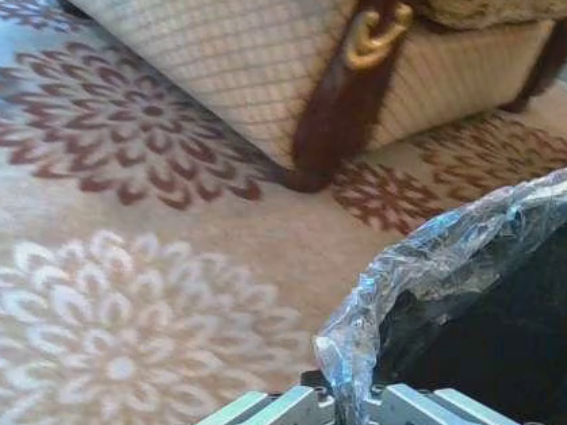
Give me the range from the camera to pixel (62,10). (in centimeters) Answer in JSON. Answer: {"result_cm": 129}
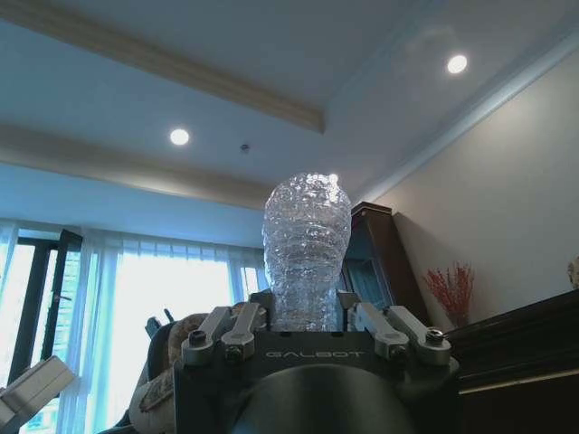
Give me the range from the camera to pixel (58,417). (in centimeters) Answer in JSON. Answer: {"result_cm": 270}
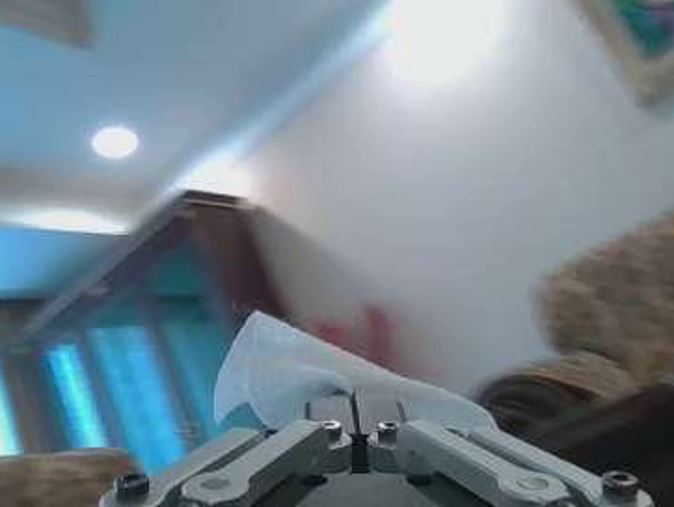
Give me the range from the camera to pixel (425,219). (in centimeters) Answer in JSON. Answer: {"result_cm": 315}
